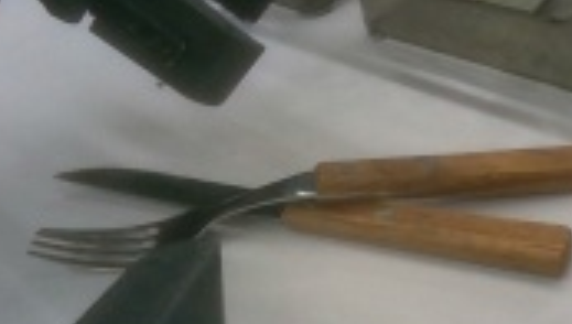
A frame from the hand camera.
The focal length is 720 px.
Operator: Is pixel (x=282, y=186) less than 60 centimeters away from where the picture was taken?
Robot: yes
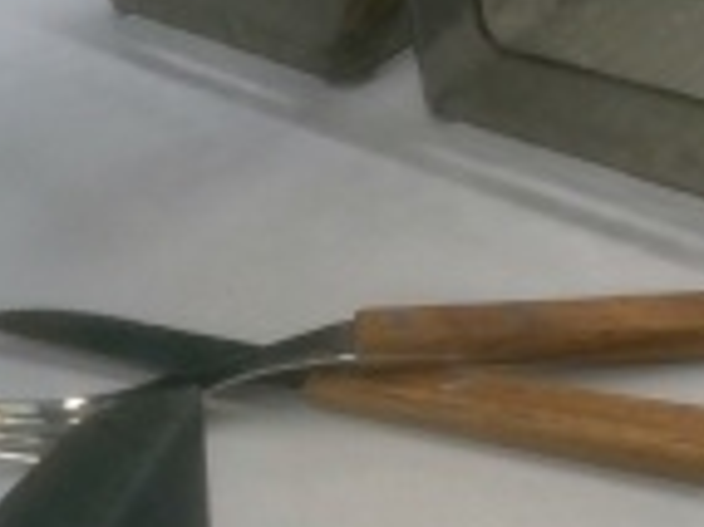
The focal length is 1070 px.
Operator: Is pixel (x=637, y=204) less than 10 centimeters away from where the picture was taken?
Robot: no
